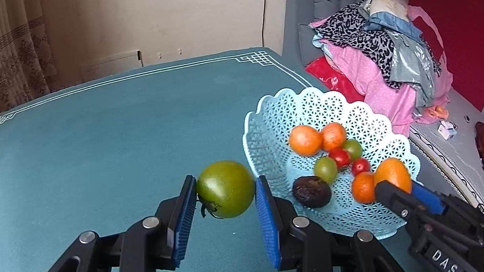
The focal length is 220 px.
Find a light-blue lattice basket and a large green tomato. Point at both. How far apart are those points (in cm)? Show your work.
Light-blue lattice basket: pixel (296, 106), depth: about 28.2 cm
Large green tomato: pixel (225, 194), depth: about 11.2 cm
Offset in the image plane: about 11.9 cm
Depth offset = 28.2 - 11.2 = 17.0 cm
Distance = sqrt(offset in the image plane^2 + depth offset^2) = sqrt(11.9^2 + 17.0^2) = 20.8 cm
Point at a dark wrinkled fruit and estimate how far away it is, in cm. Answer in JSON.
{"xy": [311, 191], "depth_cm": 18.7}
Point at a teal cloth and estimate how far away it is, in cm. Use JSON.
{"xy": [86, 144], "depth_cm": 27.1}
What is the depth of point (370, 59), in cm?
97.4
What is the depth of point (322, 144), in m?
0.246
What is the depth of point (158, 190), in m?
0.227
